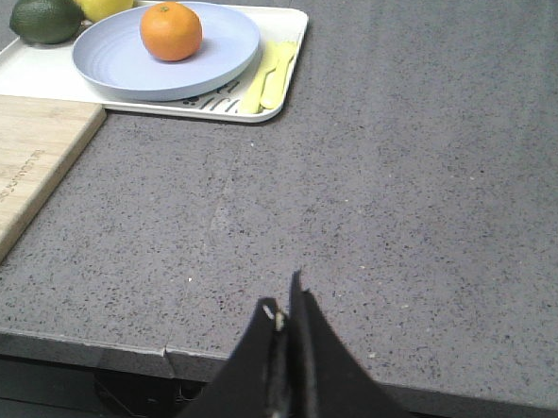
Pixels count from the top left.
How far does point (371, 58) lie from the point of view of this shot?
0.59 meters
Tell me: point (481, 26) or point (431, 139), which is nearer the camera?
Point (431, 139)
0.05 meters: is point (303, 351) farther than that from the camera? (yes/no)
Yes
